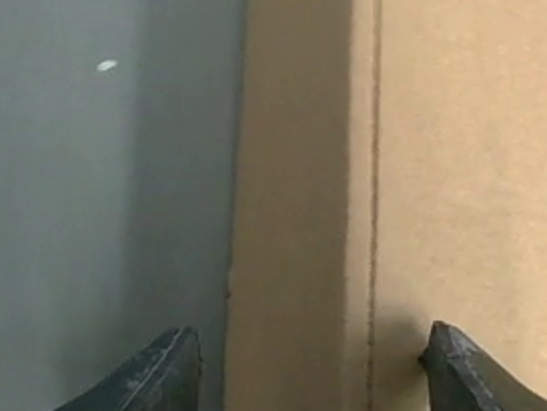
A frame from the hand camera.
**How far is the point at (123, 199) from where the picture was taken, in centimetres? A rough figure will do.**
19 cm from the camera.

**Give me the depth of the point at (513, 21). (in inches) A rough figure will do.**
Depth: 7 in.

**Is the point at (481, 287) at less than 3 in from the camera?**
No.

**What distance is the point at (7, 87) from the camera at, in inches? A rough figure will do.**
I'd estimate 7 in.

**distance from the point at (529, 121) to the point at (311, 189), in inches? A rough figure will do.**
I get 2 in.

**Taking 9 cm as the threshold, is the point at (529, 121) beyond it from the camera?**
Yes.

